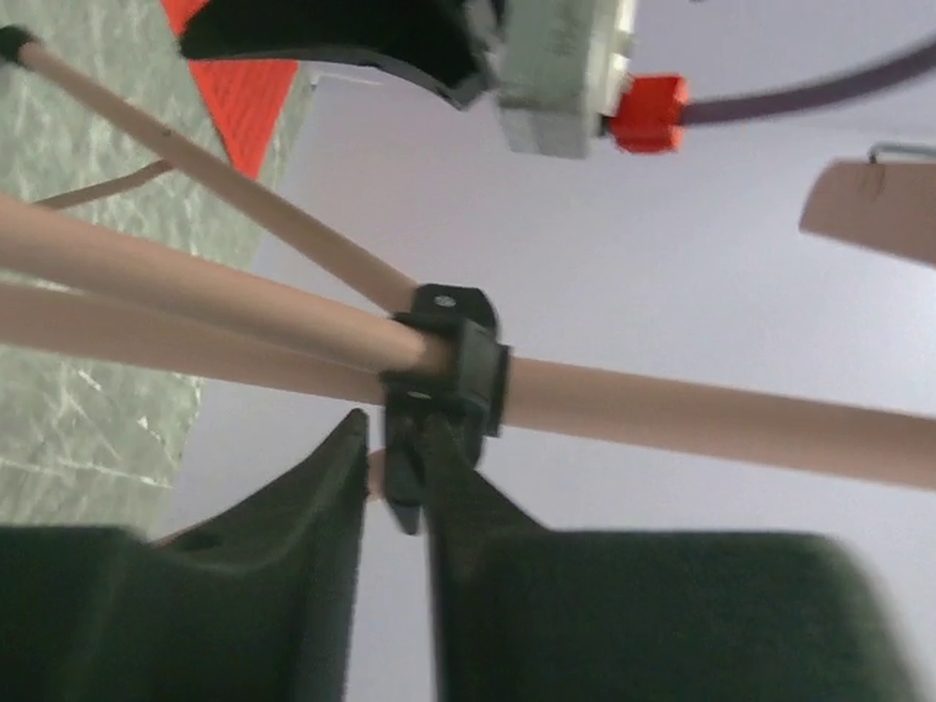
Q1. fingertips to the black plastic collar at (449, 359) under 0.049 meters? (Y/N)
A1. Y.

